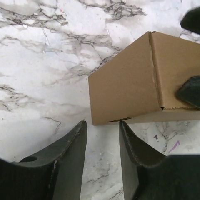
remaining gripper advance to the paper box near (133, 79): 1.0cm
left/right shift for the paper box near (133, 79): 2.3cm right
